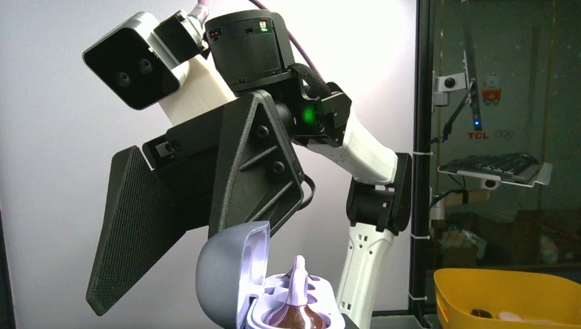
**which one is more distant the spot at column 95, row 264 or the spot at column 413, row 104
Answer in a sentence.**
From the camera's viewpoint, the farther of the spot at column 95, row 264 and the spot at column 413, row 104 is the spot at column 413, row 104.

**Estimate the camera's range to the spot at column 270, row 144. Answer in cm. Answer in a sentence.**
Seen from the camera, the spot at column 270, row 144 lies at a depth of 16.3 cm.

**Which is nearest the camera out of the spot at column 270, row 78 and the spot at column 389, row 54? Answer in a sentence.**
Depth-wise, of the spot at column 270, row 78 and the spot at column 389, row 54, the nearer is the spot at column 270, row 78.

**Can you tell how far the spot at column 43, row 244 is from the camera in cm? Answer in a sentence.**
The spot at column 43, row 244 sits 71.0 cm from the camera.

**Please report the distance between the lens and the spot at column 555, row 270. Answer in cm. Answer in a sentence.**
From where the picture was taken, the spot at column 555, row 270 is about 270.6 cm away.

